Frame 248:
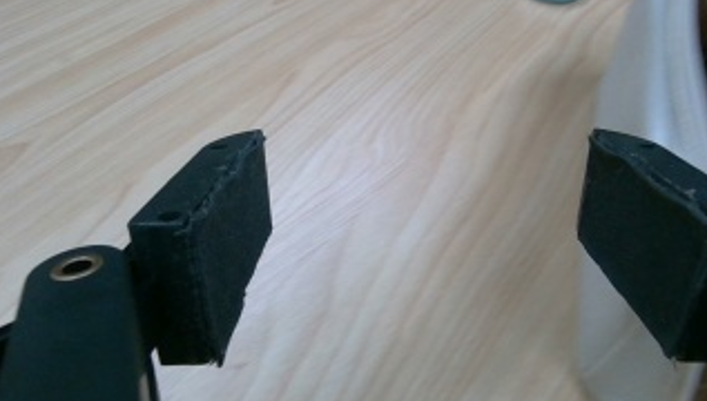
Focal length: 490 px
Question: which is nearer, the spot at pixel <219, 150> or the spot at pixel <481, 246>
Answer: the spot at pixel <219, 150>

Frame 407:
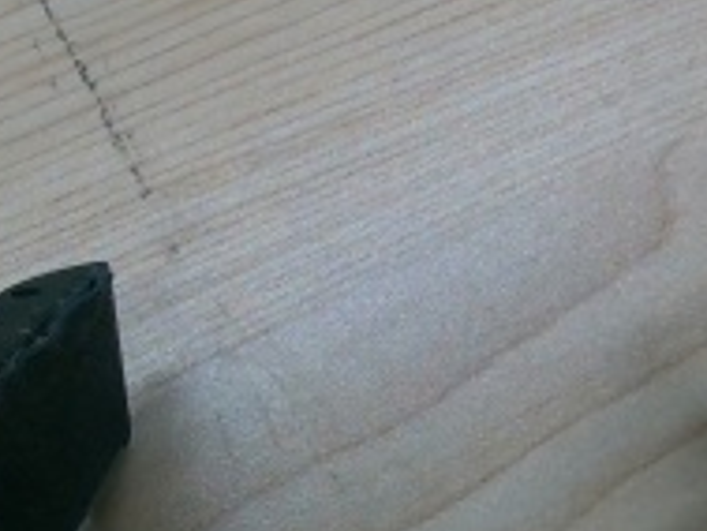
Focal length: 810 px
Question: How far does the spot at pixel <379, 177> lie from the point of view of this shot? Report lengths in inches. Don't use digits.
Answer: five inches

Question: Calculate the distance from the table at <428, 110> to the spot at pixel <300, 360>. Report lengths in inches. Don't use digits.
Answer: two inches

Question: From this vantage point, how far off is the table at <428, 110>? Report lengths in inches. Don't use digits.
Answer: five inches

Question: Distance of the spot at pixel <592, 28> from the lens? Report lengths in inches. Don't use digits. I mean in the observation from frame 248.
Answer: thirteen inches

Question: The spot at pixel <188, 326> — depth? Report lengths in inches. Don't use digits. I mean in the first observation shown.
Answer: three inches

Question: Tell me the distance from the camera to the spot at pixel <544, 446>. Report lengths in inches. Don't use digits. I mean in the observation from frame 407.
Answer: four inches

